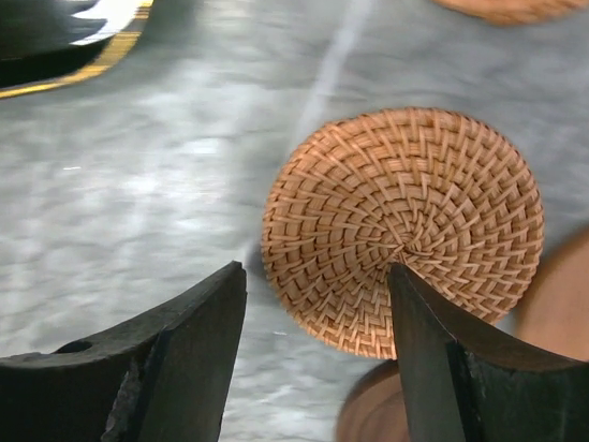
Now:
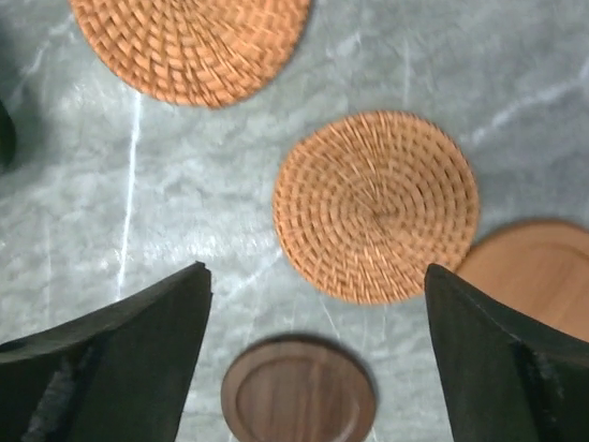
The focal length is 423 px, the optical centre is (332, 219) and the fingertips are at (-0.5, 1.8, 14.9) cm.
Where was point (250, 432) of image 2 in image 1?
out of view
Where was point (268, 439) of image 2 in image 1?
out of view
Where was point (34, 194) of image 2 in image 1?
[149, 101]
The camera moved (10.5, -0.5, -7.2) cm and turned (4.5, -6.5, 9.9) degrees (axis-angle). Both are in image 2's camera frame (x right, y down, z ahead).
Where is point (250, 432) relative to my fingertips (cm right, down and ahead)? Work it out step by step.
Same point in image 1: out of view, so can't triangulate
Estimated depth ≈ 24.9 cm
Right of the camera ≈ -4.9 cm
Down from the camera ≈ 12.7 cm
From the fingertips = (right, down, depth) − fingertips = (-4.9, 12.7, 24.9) − (-0.5, 1.8, 14.9) = (-4.4, 10.9, 10.0) cm
Between the fingers? no
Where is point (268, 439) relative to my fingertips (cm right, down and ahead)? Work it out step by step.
Same point in image 1: out of view, so can't triangulate
Estimated depth ≈ 24.9 cm
Right of the camera = (x − centre x) × depth / focal length = (268 − 332) × 24.9 / 423 = -3.8 cm
Down from the camera = (y − centre y) × depth / focal length = (439 − 219) × 24.9 / 423 = 13.0 cm
From the fingertips = (right, down, depth) − fingertips = (-3.8, 13.0, 24.9) − (-0.5, 1.8, 14.9) = (-3.3, 11.2, 10.0) cm
Between the fingers? no
